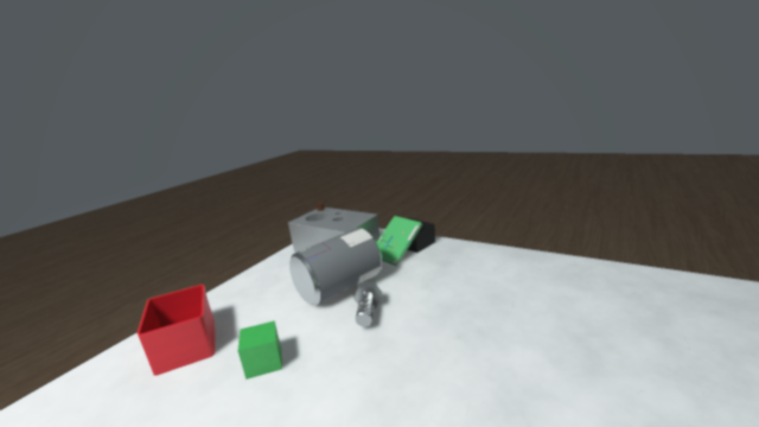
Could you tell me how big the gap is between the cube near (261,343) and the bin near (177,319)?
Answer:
roughly 4.0 centimetres
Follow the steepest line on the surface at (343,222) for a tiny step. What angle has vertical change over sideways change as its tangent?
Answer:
roughly 3°
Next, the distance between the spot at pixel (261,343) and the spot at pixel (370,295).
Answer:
roughly 14.0 centimetres
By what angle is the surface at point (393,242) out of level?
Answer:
roughly 34°
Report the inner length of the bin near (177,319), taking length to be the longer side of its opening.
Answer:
roughly 7.5 centimetres
